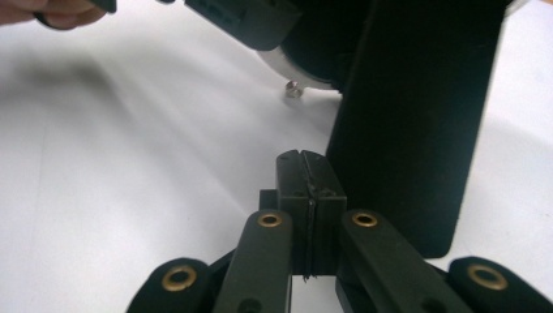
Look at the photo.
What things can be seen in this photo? A dark gripper, a flat black piece with rounded corners, a small shiny metallic bit, other dark parts and part of a hand are seen over a white surface.
How far away does the spot at pixel (29, 218) sit from the point where this was shot? Maybe 129 millimetres.
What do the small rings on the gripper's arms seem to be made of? Brass or a similar metal
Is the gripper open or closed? The gripper is closed, with its two fingers pressed together.
How far is the black stand at (411, 131) from me, looking through this camera? Approximately 107 millimetres.
Give an estimate of the distance between the spot at pixel (338, 56) and the spot at pixel (29, 218). It comes to 159 millimetres.
hey which is further back, the spot at pixel (222, 133) or the spot at pixel (338, 56) I'd go with the spot at pixel (222, 133).
